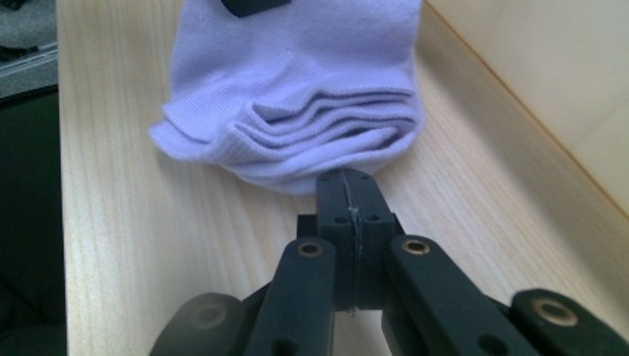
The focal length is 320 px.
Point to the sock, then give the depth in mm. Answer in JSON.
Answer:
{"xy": [297, 95], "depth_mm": 100}

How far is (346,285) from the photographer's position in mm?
66

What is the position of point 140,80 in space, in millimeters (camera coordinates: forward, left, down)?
(161, 87, -49)

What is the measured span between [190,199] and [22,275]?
21.3 cm

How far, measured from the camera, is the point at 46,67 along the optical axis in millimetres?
932

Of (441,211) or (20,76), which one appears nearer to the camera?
(441,211)

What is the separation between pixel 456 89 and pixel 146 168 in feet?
0.465

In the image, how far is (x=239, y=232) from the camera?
121 mm

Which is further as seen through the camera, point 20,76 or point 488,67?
point 20,76

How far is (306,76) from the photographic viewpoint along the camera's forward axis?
10.6 centimetres

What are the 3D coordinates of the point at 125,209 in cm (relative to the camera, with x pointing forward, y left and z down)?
(12.8, 7.5, 1.3)

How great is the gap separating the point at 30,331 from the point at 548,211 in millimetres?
313

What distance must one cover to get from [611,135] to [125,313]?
17.4 cm

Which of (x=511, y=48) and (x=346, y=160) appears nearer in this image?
(x=346, y=160)

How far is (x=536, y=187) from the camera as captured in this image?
0.123m

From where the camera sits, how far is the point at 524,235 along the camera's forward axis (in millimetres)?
115

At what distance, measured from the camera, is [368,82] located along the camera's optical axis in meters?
0.101

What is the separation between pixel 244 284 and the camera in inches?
4.42
